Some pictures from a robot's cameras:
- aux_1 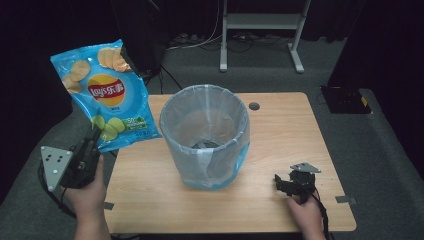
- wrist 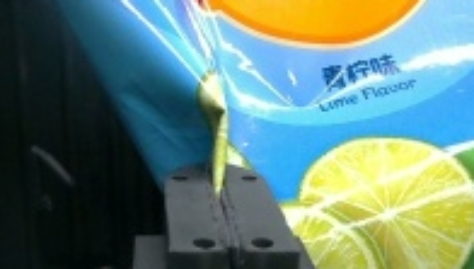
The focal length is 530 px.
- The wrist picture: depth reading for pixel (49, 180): 4.6 feet
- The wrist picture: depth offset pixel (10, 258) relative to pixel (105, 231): -2.5 feet
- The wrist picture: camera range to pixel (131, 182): 6.7 feet
